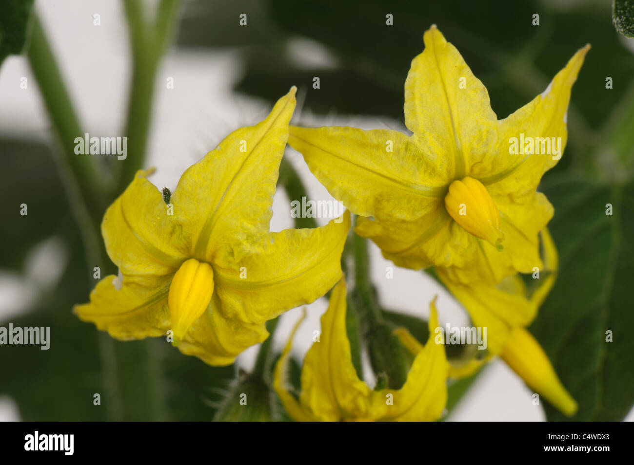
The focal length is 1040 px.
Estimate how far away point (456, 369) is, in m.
0.090
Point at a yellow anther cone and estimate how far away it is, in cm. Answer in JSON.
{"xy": [537, 369], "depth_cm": 9.0}
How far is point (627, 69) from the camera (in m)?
0.134
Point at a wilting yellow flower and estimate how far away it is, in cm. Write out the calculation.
Position in the image: (448, 170)
Opposite edges: (321, 183), (560, 155)
Span in the image = √((560 − 321)² + (183 − 155)²) = 241 px
Real span ≈ 1.8 cm
Depth = focal length × real span ÷ span in the image = 1040 × 1.8 ÷ 241 = 7.8 cm
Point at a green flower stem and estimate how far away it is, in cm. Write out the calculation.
Position in the image: (65, 120)
Opposite edges: (32, 17), (99, 220)
Span in the image = √((99 − 32)² + (220 − 17)²) = 214 px
Real span ≈ 2.0 cm
Depth = focal length × real span ÷ span in the image = 1040 × 2.0 ÷ 214 = 9.7 cm
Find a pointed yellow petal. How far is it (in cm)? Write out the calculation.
Position in the image: (234, 183)
Opposite edges: (189, 255), (295, 88)
Span in the image = √((295 − 189)² + (255 − 88)²) = 198 px
Real span ≈ 1.4 cm
Depth = focal length × real span ÷ span in the image = 1040 × 1.4 ÷ 198 = 7.4 cm
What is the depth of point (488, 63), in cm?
13.3
